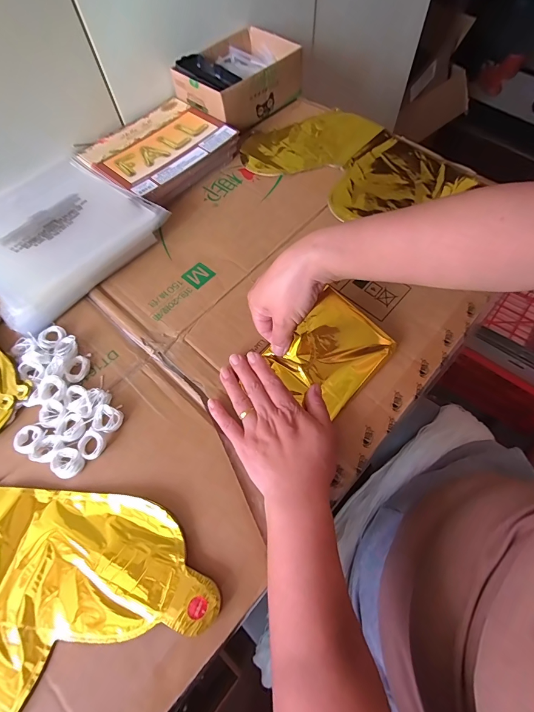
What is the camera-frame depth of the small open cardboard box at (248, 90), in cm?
56.2
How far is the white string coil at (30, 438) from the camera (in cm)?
34.2
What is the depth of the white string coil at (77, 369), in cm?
37.8
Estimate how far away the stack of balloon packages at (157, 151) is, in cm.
52.4
